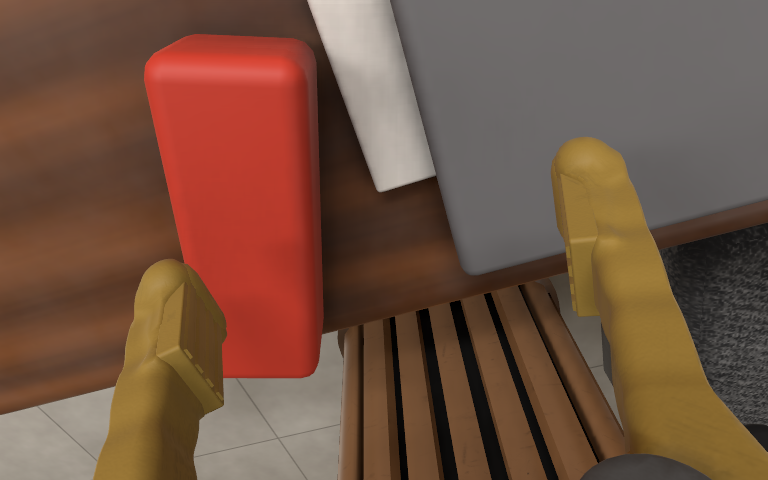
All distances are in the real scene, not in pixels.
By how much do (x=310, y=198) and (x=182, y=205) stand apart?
0.043m

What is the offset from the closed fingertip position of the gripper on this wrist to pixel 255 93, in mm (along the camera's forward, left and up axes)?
(5, 36, 45)

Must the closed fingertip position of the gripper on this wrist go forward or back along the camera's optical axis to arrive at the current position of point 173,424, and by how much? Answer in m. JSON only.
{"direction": "back", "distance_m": 0.040}

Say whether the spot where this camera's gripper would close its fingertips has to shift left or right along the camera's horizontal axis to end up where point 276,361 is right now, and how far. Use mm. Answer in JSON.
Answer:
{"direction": "left", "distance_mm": 44}

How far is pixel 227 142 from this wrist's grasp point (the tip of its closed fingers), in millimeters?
58

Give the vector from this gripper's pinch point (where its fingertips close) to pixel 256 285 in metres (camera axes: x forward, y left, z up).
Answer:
(0.044, 0.046, -0.017)

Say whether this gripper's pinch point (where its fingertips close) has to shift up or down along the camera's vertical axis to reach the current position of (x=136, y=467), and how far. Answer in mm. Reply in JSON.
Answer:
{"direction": "down", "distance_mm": 38}

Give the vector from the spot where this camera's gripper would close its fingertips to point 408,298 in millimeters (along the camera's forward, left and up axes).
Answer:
(109, -16, -30)

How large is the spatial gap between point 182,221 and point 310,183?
0.154ft

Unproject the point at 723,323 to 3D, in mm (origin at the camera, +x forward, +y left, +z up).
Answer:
(514, -372, -91)

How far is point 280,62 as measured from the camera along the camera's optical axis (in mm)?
140

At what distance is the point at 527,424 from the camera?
14.32 inches

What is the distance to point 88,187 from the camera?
0.204 metres

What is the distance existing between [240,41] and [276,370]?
133 millimetres

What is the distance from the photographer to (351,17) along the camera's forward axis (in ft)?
0.535

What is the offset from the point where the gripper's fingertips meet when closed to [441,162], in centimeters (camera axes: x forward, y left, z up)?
(3.9, -2.4, 2.9)

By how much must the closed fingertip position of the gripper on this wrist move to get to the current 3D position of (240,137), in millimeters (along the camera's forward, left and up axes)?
(12, 43, 33)

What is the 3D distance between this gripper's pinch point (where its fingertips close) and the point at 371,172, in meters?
0.066

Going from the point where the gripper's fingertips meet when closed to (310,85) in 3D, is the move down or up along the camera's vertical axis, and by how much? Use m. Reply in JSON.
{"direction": "up", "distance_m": 0.051}

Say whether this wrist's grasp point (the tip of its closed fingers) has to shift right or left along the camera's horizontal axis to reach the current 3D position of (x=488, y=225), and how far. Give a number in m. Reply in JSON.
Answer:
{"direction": "right", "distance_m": 0.045}
